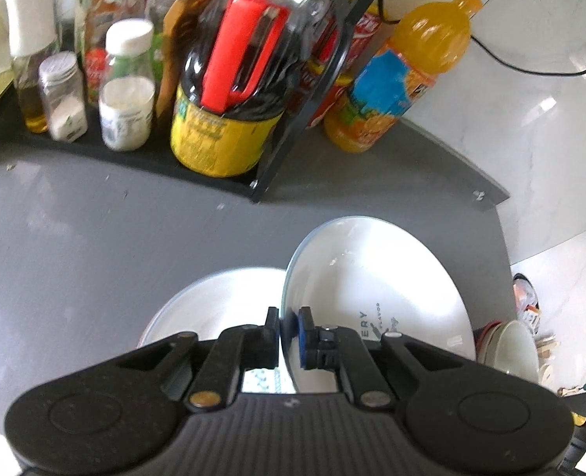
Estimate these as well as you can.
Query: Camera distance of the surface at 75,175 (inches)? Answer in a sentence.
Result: The depth of the surface at 75,175 is 9.2in.
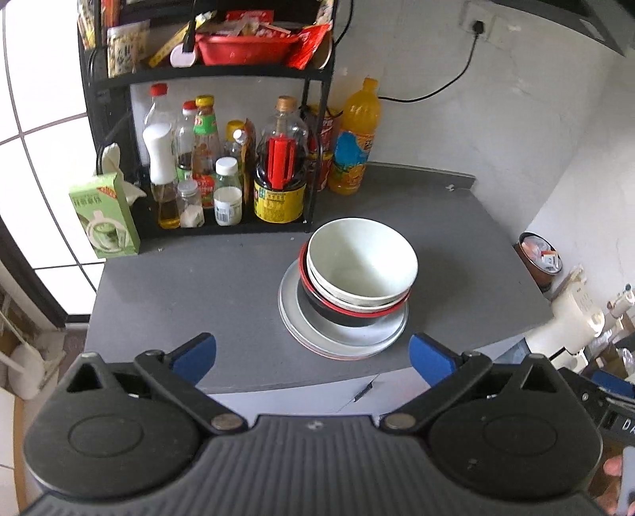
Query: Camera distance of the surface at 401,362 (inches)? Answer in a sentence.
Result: The depth of the surface at 401,362 is 17.6in.
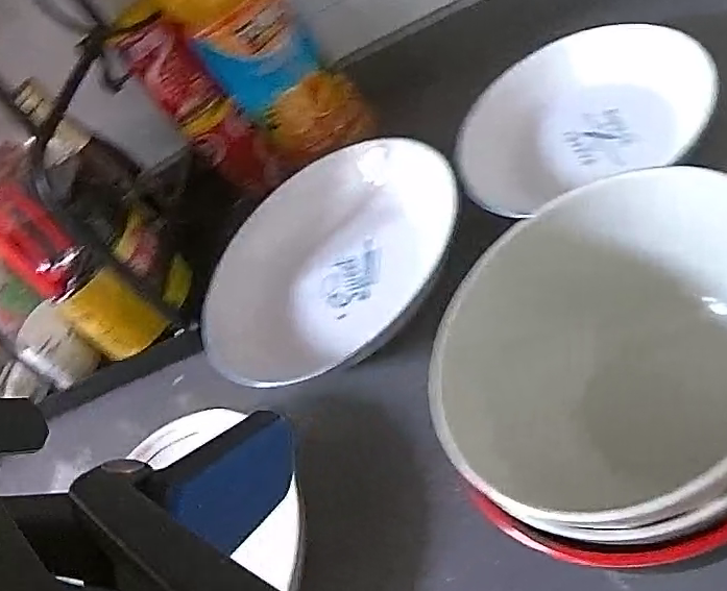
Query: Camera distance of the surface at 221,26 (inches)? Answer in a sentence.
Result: The depth of the surface at 221,26 is 20.7in.
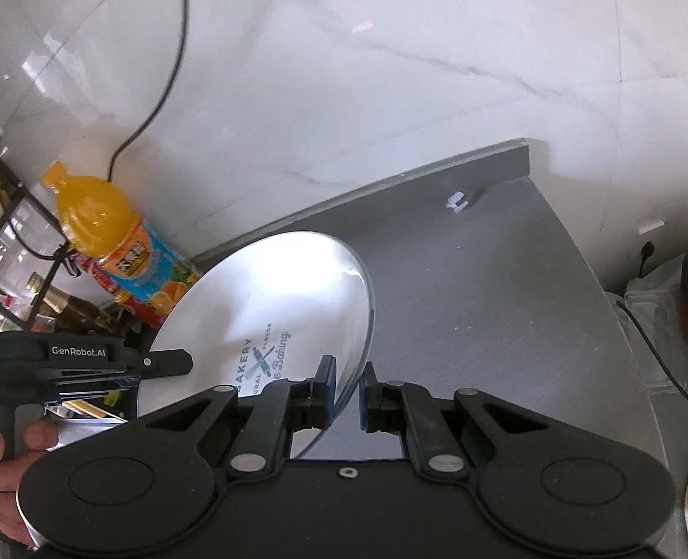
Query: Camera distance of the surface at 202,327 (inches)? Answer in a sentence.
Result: The depth of the surface at 202,327 is 8.4in.
